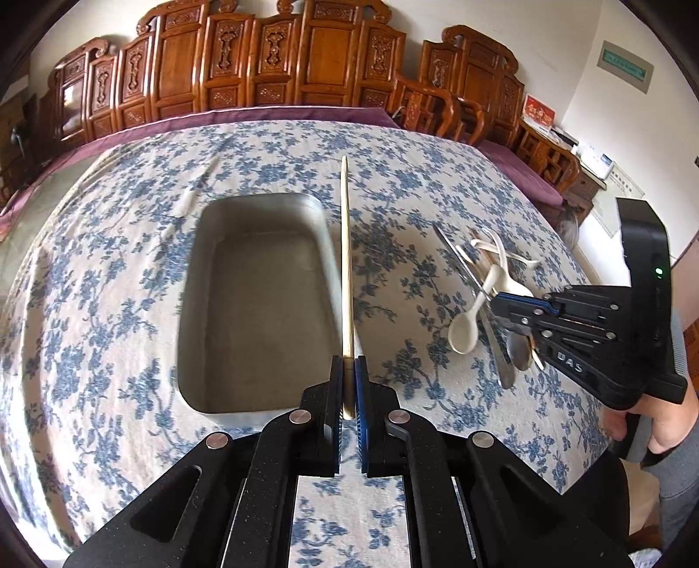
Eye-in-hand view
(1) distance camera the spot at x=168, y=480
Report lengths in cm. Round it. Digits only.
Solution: 5
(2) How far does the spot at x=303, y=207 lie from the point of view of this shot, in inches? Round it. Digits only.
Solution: 11
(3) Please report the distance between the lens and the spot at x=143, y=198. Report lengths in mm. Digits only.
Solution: 306
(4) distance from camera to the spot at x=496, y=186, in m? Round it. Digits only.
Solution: 0.52
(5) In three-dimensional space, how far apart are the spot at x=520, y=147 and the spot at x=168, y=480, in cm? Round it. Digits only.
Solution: 181
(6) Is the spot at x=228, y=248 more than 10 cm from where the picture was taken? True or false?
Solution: true
